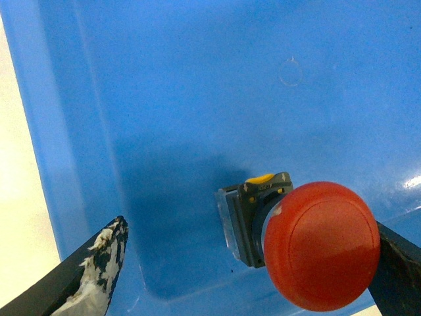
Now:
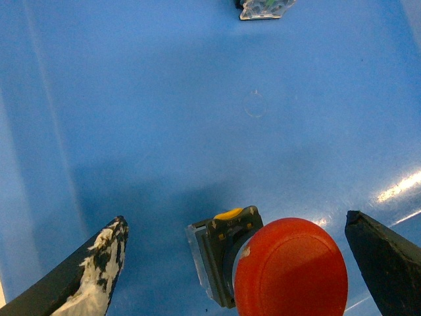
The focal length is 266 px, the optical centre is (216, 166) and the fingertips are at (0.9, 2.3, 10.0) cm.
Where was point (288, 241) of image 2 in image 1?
[320, 203]
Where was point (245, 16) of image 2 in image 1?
out of view
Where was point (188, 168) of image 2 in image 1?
[221, 135]
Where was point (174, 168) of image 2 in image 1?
[208, 134]
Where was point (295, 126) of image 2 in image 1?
[331, 96]
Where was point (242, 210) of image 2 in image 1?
[274, 176]
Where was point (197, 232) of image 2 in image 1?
[227, 195]
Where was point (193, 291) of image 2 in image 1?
[220, 253]
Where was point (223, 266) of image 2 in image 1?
[252, 227]
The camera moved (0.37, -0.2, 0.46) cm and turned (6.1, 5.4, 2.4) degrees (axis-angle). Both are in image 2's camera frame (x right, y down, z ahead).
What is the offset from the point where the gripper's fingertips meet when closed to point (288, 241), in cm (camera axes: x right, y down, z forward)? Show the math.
Match in image 1: (320, 203)
Lens distortion: small, but there's too little parallax to triangulate reliably
Depth ≈ 7.5 cm
Right of the camera = (x - centre x) · depth / focal length = (288 - 216) · 7.5 / 266 = 2.0 cm
Down from the camera = (y - centre y) · depth / focal length = (241 - 166) · 7.5 / 266 = 2.1 cm
Offset = (right, down, depth) - fingertips = (2.0, 2.1, 7.5) - (0.9, 2.3, 10.0) = (1.1, -0.2, -2.5) cm
If I closed now, would that point be between the fingertips? maybe
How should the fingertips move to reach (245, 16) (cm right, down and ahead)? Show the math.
Match in image 1: out of view, so can't triangulate
Depth ≈ 17.0 cm
Right of the camera = (x - centre x) · depth / focal length = (245 - 216) · 17.0 / 266 = 1.9 cm
Down from the camera = (y - centre y) · depth / focal length = (16 - 166) · 17.0 / 266 = -9.6 cm
Offset = (right, down, depth) - fingertips = (1.9, -9.6, 17.0) - (0.9, 2.3, 10.0) = (1.0, -11.9, 7.0) cm
If I closed now, would that point be between the fingertips? no
